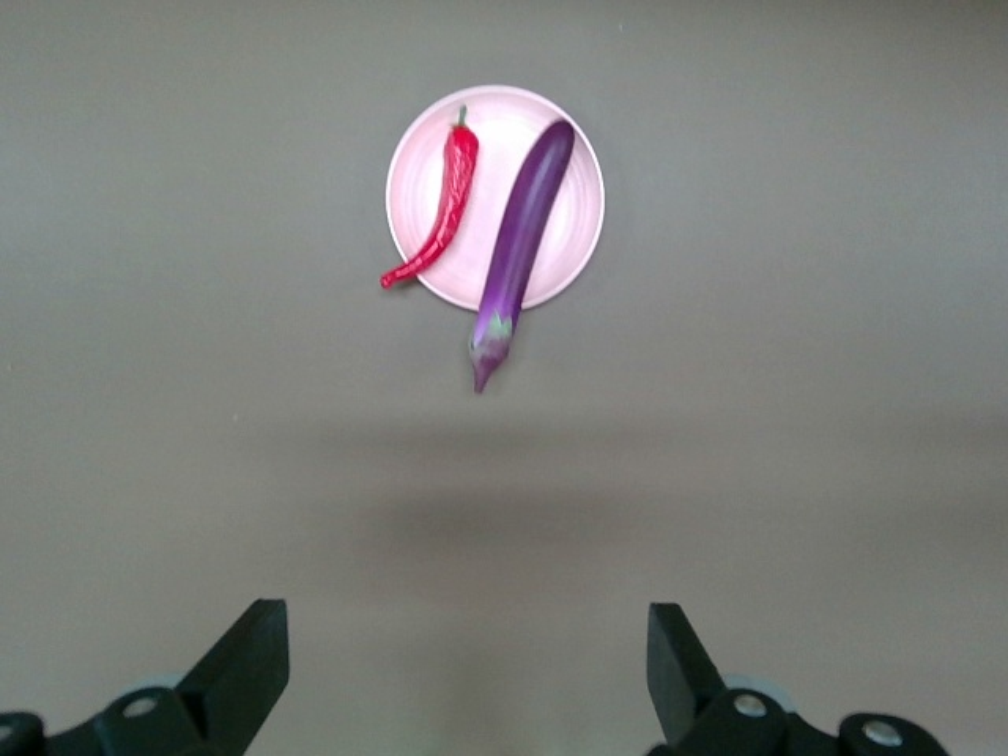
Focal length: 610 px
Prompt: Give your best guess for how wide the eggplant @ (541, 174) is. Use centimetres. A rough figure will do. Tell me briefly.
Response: A gripper closing on the eggplant @ (541, 174) needs an opening of about 4 centimetres.

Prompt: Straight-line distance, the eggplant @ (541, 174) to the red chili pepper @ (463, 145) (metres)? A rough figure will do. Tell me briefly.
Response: As the crow flies, the eggplant @ (541, 174) to the red chili pepper @ (463, 145) is 0.08 metres.

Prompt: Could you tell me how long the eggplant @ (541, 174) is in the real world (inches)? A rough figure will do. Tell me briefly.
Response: The true length of the eggplant @ (541, 174), not its pixel size, is 10 inches.

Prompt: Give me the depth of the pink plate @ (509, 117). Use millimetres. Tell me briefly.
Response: The pink plate @ (509, 117) is at a depth of 555 millimetres.

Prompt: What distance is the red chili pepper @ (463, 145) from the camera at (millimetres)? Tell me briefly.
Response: The camera sees the red chili pepper @ (463, 145) at a depth of 546 millimetres.

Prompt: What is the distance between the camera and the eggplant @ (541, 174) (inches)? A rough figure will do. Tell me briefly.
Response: Relative to the camera, the eggplant @ (541, 174) sits at a depth of 21 inches.

